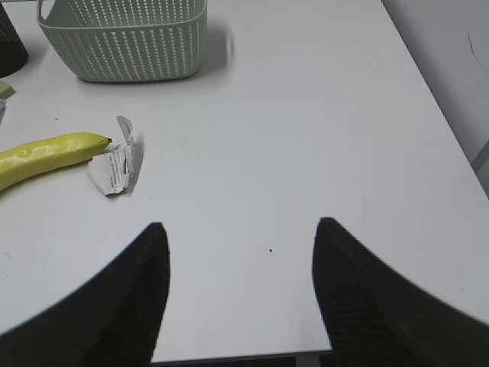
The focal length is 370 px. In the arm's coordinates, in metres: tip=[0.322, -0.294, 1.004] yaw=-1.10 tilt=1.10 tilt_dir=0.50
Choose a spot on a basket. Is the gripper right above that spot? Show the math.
Basket: at (112, 41)
Spot straight below the gripper: below the image
Gap right in the image ~ -0.158 m
Gap up in the image ~ 0.353 m
Image right, in the arm's axes = (cos(yaw), sin(yaw)) = (cos(-1.10), sin(-1.10)) = (0.454, -0.891)
Image up, in the arm's axes = (-sin(yaw), cos(yaw)) = (0.891, 0.454)
Move = gap right * image right + gap up * image up = -0.158 * (0.454, -0.891) + 0.353 * (0.891, 0.454) = (0.243, 0.301) m
New position = tip + move = (0.322, -0.294) + (0.243, 0.301) = (0.565, 0.007) m
Distance to move = sqrt(0.243**2 + 0.301**2) = 0.387 m
Lined up (within 0.02 m)? 0.387 >= 0.02, so no
